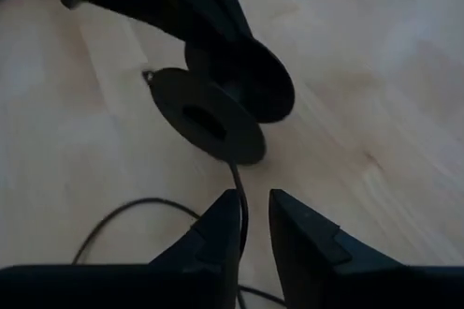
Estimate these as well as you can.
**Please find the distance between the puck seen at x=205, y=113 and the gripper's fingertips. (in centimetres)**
6.5 centimetres

